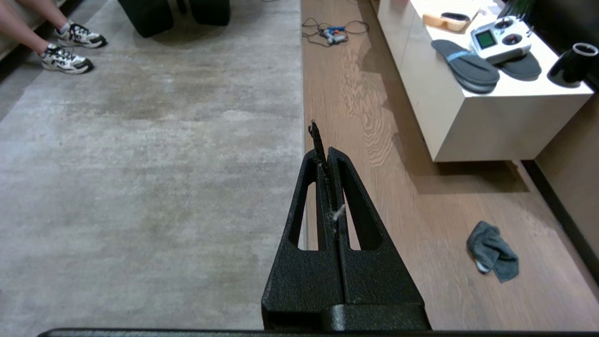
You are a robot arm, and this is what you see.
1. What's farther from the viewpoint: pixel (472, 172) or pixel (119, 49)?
pixel (119, 49)
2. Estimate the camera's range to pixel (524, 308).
0.89 meters
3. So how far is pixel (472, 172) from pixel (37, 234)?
1.64 meters
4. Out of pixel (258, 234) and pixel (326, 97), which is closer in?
pixel (258, 234)
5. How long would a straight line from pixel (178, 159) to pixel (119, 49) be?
1.03 meters
